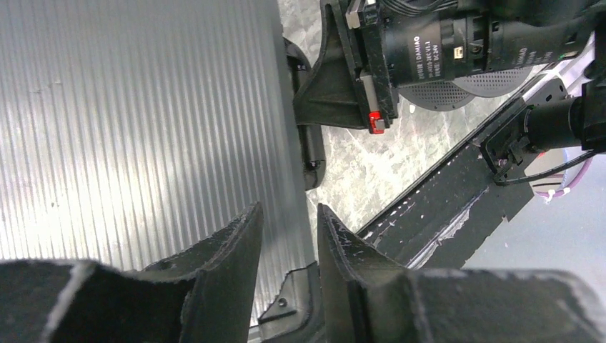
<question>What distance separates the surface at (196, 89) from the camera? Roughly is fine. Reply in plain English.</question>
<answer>Estimated at 18 cm.</answer>
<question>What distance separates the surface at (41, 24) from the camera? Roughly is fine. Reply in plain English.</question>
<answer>Estimated at 16 cm.</answer>
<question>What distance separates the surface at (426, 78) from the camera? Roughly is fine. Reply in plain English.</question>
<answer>Estimated at 20 cm.</answer>
